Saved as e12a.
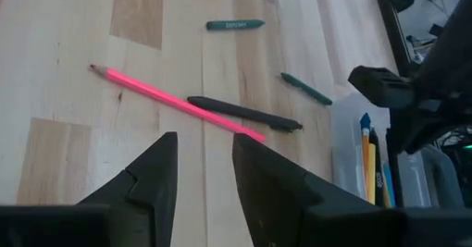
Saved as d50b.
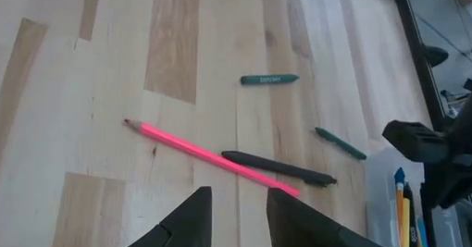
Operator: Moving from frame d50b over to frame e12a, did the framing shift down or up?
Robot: Down
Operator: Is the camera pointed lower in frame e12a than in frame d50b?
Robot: Yes
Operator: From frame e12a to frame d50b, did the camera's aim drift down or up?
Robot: Up
